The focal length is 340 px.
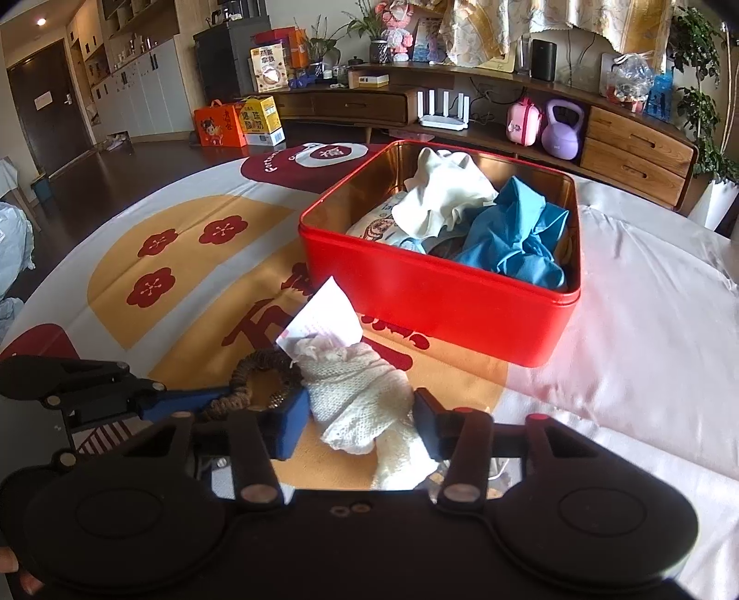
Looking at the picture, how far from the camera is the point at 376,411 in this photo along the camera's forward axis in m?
0.136

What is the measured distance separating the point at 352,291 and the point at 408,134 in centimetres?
179.6

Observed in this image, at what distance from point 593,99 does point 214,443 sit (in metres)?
1.671

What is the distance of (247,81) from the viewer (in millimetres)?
1812

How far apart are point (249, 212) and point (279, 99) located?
6.191 ft

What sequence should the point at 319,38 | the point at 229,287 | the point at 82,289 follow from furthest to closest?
the point at 319,38 → the point at 82,289 → the point at 229,287

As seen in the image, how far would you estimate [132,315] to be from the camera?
0.262m

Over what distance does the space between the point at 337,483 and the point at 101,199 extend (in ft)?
9.011

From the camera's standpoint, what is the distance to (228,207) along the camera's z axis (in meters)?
0.378

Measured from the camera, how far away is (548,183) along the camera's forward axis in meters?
0.271

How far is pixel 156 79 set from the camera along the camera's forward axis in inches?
83.80

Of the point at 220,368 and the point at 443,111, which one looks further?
the point at 443,111

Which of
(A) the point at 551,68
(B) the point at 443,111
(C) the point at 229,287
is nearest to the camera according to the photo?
(C) the point at 229,287

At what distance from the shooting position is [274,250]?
305 millimetres

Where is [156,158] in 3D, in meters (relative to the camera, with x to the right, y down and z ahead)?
(-1.715, -1.300, 2.271)

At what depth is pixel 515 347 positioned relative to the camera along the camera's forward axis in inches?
7.59

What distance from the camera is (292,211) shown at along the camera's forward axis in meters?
0.353

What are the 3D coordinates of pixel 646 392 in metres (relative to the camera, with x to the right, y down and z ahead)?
(0.196, 0.054, 0.172)

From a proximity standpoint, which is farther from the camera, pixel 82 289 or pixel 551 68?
pixel 551 68

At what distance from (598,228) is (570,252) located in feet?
0.523

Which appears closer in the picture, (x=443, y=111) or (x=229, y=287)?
(x=229, y=287)

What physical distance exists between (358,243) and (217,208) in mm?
264

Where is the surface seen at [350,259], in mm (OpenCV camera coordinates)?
(-7, -34, 209)
